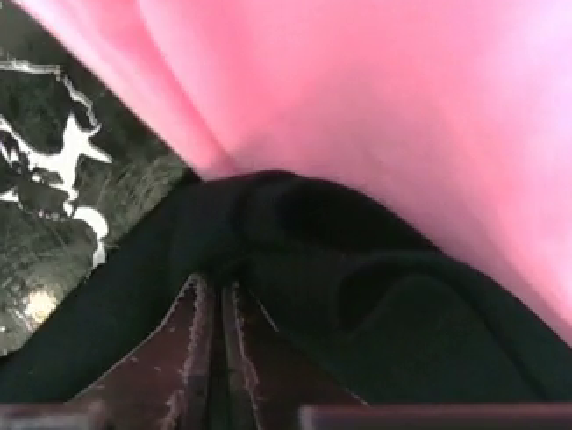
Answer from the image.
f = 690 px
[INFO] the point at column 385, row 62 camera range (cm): 13.4
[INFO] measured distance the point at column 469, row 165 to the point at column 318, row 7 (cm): 4.3
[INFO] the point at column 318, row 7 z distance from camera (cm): 13.3
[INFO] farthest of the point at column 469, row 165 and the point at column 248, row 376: point at column 469, row 165
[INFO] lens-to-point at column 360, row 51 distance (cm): 13.5
